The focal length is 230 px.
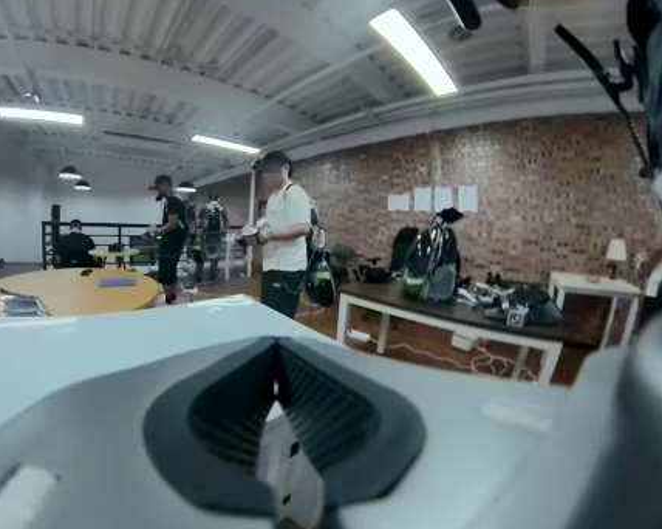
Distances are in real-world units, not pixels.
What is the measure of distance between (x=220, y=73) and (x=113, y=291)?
2492 mm

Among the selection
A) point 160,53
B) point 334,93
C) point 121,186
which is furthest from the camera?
point 121,186

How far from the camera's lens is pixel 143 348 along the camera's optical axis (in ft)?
0.63

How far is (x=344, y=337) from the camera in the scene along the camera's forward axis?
4.569 ft

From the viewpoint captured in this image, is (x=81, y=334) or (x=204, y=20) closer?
(x=81, y=334)

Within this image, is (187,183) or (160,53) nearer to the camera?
(160,53)

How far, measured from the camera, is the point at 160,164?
3403 mm

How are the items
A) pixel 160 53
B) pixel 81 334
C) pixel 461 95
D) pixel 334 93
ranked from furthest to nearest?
pixel 334 93 → pixel 461 95 → pixel 160 53 → pixel 81 334

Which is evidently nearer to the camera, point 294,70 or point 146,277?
point 146,277

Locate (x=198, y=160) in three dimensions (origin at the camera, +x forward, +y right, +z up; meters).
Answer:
(3.602, -2.456, 1.973)

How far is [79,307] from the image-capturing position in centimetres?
57.6

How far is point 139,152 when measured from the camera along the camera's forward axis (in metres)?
3.00

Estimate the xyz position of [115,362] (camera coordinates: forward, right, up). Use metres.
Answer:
(0.157, -0.196, -0.107)

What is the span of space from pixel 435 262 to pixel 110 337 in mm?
1212

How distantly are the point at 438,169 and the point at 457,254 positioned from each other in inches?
69.45

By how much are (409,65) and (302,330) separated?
111.60 inches

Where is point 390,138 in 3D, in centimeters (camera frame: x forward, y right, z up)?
(273.2, 82.2, 155.2)

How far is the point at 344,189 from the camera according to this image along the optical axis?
129.17 inches

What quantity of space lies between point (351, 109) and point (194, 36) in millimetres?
2303

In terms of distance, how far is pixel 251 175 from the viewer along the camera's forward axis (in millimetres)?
3896

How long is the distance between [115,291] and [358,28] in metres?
2.60

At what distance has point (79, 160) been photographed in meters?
2.35

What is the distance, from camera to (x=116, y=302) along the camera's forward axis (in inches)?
27.96
